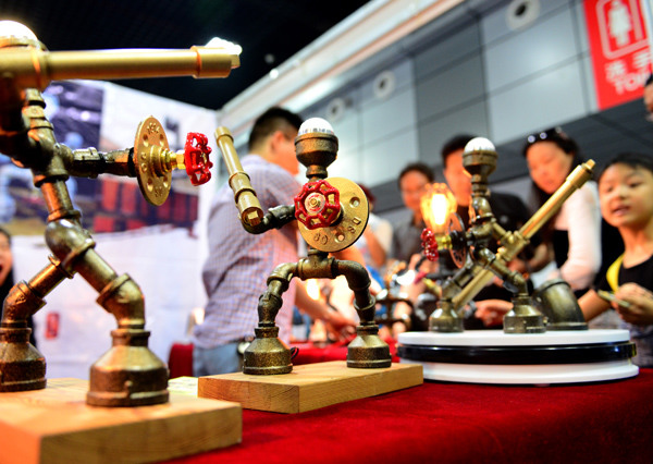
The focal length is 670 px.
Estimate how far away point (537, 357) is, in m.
1.01
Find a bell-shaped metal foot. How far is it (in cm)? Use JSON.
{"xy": [128, 374], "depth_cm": 68.1}
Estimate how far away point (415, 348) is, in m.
1.14
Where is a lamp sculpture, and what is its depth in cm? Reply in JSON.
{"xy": [322, 235], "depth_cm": 93.7}
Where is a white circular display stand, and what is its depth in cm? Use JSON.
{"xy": [519, 356], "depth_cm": 101.3}
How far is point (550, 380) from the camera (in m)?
1.00
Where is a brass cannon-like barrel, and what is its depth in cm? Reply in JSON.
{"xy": [529, 230], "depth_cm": 125.9}
